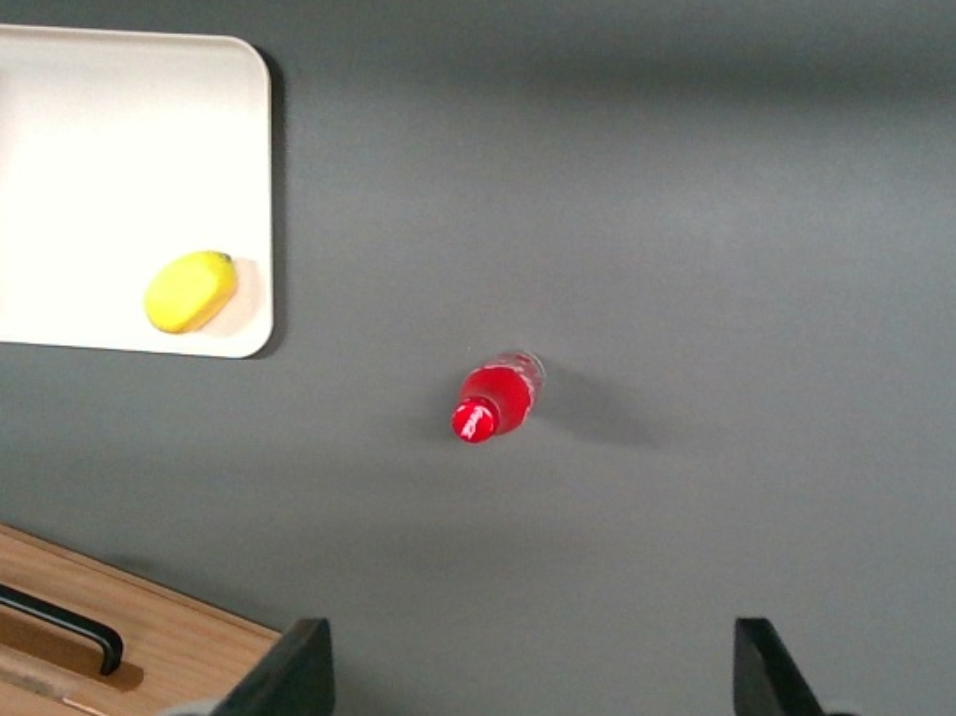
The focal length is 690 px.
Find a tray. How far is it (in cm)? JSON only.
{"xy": [132, 163], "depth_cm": 58.1}
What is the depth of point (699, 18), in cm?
54.9
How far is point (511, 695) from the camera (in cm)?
65.0
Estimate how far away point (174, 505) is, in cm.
63.1
